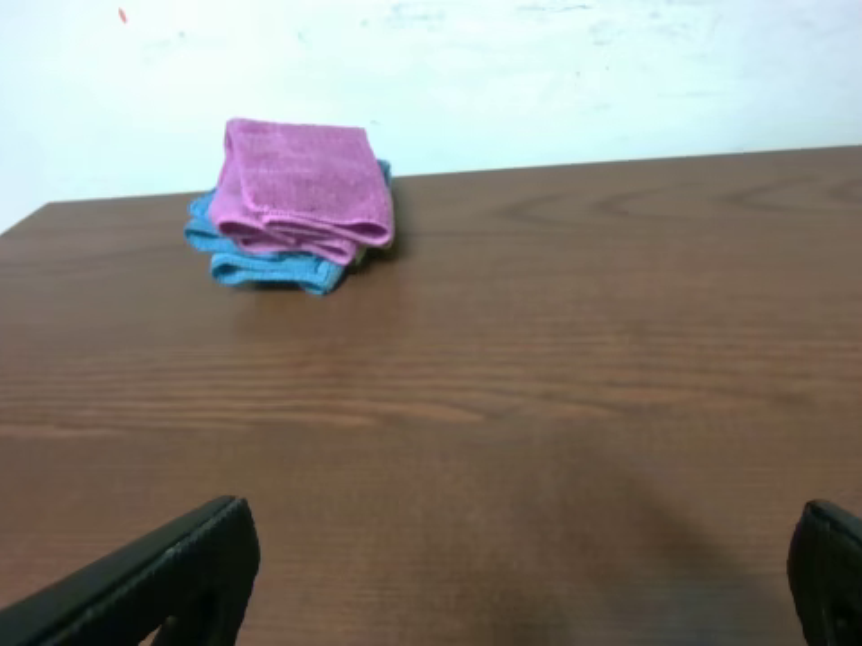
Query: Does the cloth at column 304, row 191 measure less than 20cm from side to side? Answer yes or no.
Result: yes
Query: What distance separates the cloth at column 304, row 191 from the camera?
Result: 41.0cm
